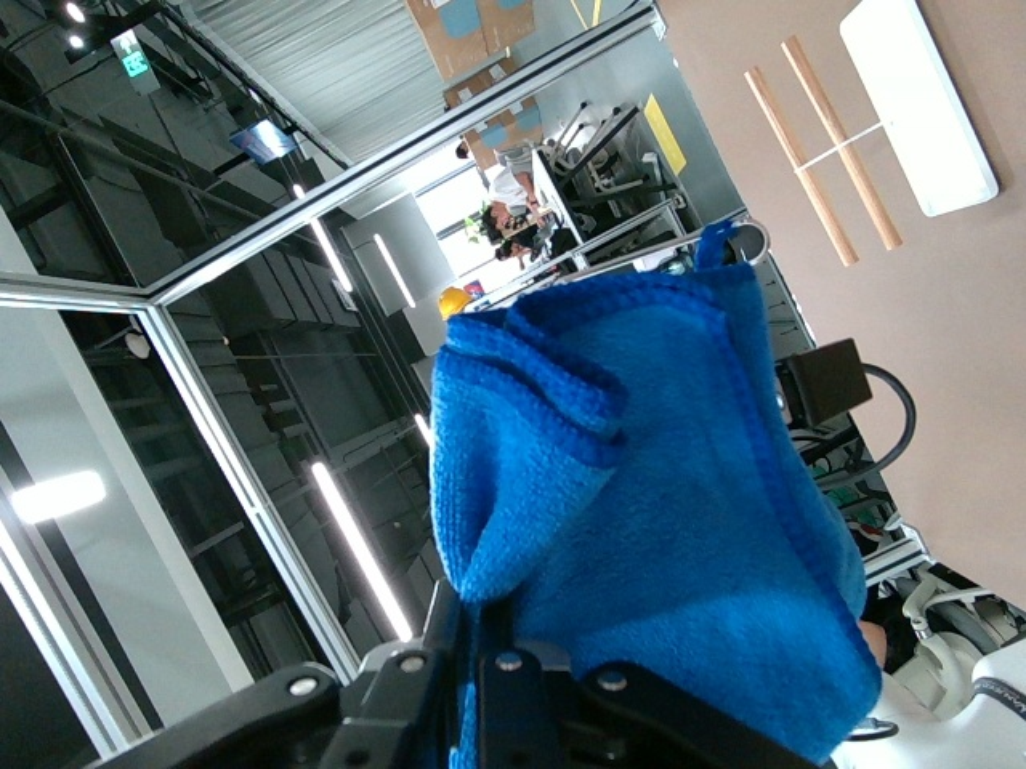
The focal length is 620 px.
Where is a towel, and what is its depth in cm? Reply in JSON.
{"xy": [642, 499], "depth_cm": 14.0}
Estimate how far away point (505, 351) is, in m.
0.131
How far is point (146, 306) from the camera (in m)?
1.366
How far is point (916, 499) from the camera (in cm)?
110.0
